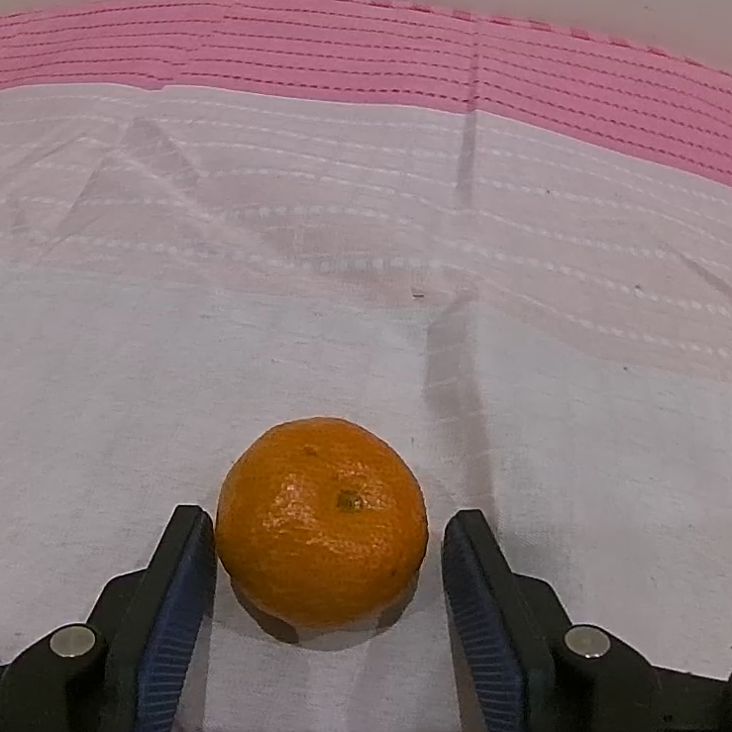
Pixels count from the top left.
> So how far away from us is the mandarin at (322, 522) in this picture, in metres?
Approximately 0.098 metres.
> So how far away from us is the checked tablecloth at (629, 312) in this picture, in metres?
Approximately 0.165 metres.
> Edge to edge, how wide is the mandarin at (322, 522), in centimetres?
Approximately 3.8 centimetres.
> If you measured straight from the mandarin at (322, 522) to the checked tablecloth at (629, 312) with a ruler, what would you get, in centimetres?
Approximately 12.1 centimetres.
